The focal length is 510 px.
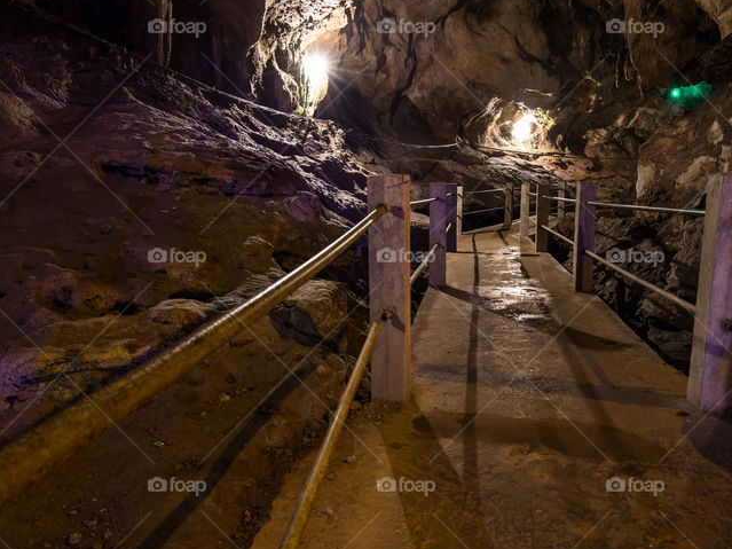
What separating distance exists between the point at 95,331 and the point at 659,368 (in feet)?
11.3

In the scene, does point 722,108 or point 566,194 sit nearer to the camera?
point 722,108

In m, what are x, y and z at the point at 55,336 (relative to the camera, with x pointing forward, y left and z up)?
(2.98, 1.78, -0.36)

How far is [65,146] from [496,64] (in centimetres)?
1617

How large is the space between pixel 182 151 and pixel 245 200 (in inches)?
44.6

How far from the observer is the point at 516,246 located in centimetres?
864

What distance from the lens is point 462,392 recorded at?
290 centimetres

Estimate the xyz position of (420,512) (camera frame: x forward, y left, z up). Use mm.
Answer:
(1843, -203, -874)

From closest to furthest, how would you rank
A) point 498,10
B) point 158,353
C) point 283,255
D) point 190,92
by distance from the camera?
point 158,353, point 283,255, point 190,92, point 498,10

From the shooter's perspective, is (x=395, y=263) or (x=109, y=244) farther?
(x=109, y=244)

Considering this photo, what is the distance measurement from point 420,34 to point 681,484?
60.2 feet

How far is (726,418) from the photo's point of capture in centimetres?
242

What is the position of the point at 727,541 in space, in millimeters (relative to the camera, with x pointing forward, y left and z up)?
(1660, -1224, -902)

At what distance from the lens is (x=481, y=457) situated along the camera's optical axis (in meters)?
2.21

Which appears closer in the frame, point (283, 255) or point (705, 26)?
point (283, 255)

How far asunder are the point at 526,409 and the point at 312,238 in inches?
143

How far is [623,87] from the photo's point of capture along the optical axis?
18477mm

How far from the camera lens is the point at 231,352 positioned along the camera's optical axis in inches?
124

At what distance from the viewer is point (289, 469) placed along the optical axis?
2319mm

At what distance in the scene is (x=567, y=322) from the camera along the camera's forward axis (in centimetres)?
415

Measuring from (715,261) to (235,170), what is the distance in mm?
5031

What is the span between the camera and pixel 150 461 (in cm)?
232

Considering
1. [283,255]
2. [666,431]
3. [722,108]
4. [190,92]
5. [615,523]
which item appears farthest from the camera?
[722,108]
